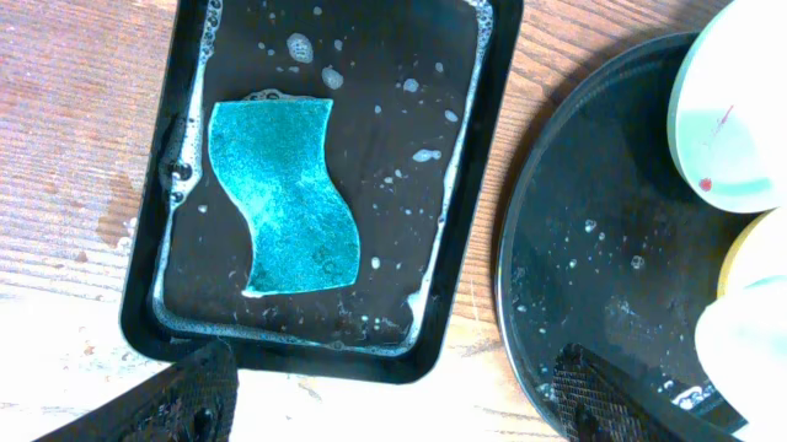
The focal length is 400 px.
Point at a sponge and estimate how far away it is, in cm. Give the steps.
Position in the image: (266, 134)
Opposite edges: (264, 101), (303, 291)
Size in pixels = sqrt((303 - 264)^2 + (291 - 101)^2) = 194 px
Actual size ≈ 12.3 cm
Depth = focal length * actual size / size in pixels = 400 * 12.3 / 194 = 25.4 cm
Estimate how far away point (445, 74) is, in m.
0.27
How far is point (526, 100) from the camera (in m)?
0.30
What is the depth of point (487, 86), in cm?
27.2
